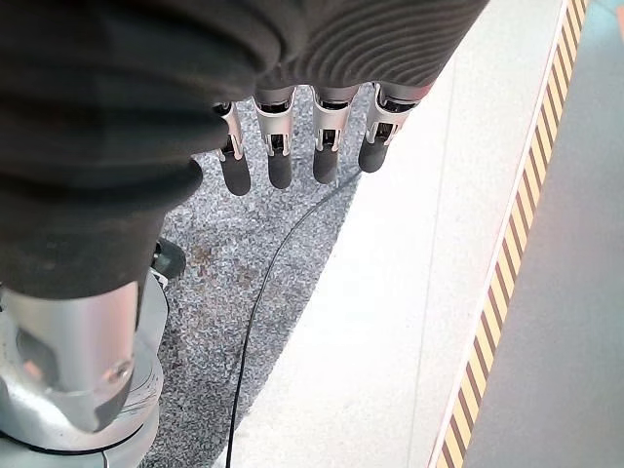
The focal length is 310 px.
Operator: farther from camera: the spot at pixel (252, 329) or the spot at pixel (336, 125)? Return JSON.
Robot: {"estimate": "spot at pixel (252, 329)"}
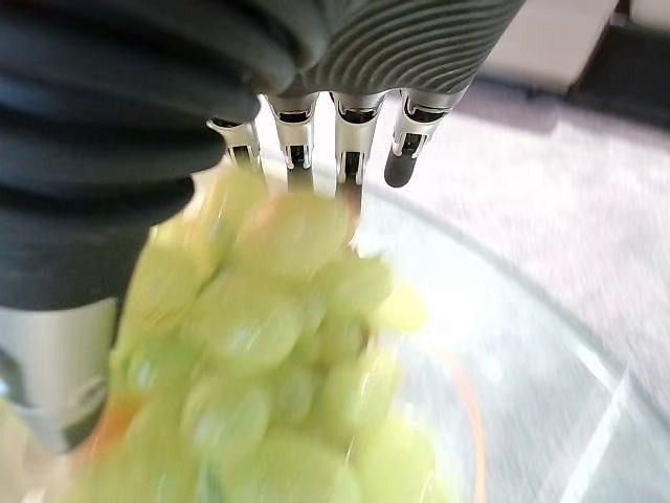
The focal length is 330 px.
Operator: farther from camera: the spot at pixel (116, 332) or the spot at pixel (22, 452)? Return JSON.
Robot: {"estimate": "spot at pixel (22, 452)"}
